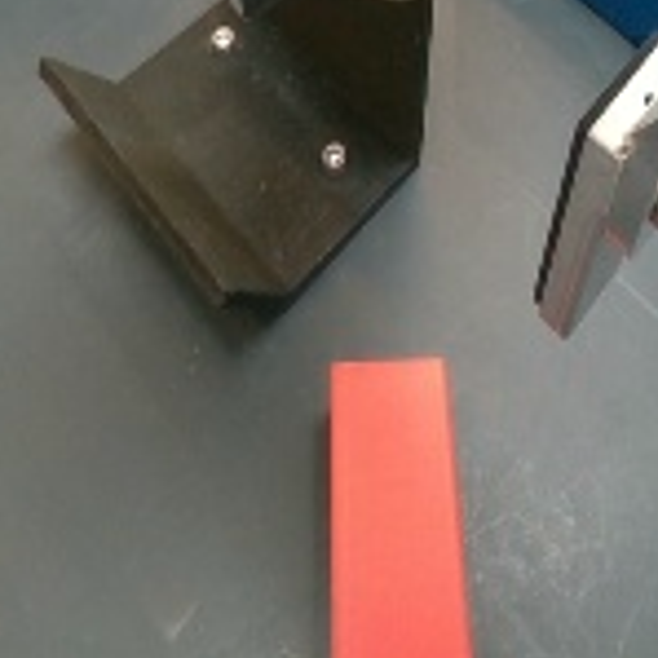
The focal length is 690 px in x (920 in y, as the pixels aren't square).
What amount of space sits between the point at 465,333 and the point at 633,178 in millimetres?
163

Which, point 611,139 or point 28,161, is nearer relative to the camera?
point 611,139

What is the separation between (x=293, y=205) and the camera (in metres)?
0.286

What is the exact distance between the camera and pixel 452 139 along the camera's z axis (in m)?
0.304

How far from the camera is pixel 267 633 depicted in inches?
9.10

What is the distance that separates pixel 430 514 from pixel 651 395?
0.330ft

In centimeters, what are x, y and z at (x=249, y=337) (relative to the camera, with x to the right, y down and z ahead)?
(-3.0, 0.2, 27.2)

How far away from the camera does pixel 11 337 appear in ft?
0.906

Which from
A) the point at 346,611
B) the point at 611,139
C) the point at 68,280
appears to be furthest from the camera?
the point at 68,280

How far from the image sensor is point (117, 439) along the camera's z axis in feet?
0.849

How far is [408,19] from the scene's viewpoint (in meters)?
0.245

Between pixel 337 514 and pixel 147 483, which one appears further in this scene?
pixel 147 483

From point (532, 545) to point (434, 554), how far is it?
45 millimetres

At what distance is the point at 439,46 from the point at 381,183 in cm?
7.6

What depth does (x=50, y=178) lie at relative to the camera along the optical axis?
0.305 m

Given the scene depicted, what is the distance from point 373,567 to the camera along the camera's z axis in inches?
8.32

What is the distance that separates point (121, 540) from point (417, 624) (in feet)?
0.344

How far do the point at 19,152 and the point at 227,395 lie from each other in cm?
13.6

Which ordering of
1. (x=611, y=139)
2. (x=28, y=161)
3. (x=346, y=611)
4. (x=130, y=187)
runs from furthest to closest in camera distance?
(x=28, y=161), (x=130, y=187), (x=346, y=611), (x=611, y=139)

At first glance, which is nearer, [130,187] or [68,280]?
[130,187]

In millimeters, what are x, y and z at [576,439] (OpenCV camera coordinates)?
(91, 30, 250)

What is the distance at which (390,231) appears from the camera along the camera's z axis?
287mm

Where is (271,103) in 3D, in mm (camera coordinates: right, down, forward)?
(-25, -76, 306)
